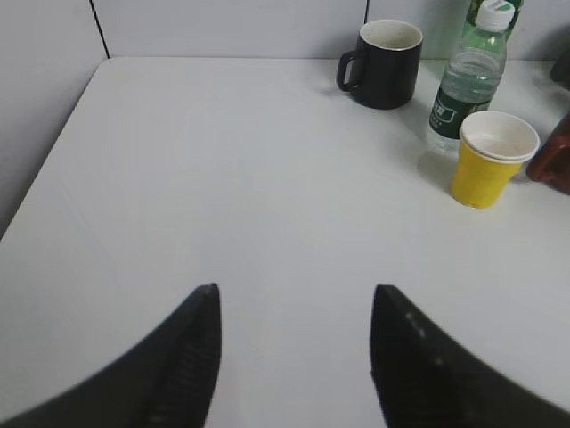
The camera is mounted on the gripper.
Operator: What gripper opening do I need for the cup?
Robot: 65 mm
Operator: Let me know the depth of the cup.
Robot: 415 mm
